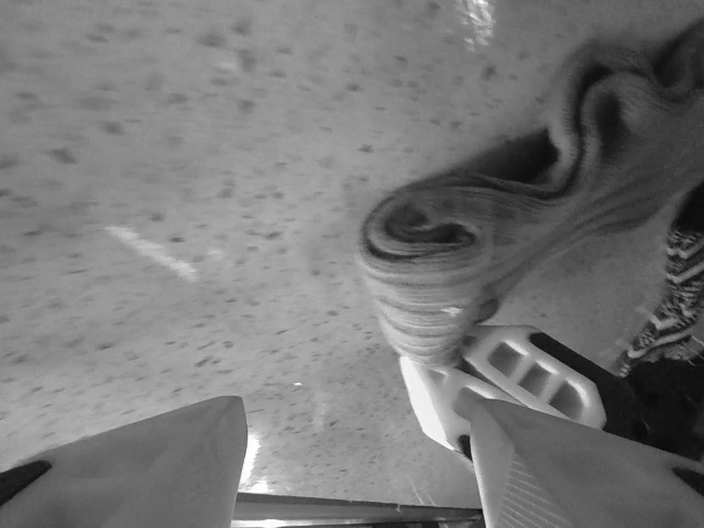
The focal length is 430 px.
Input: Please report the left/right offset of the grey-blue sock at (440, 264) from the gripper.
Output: 2.2 centimeters to the right
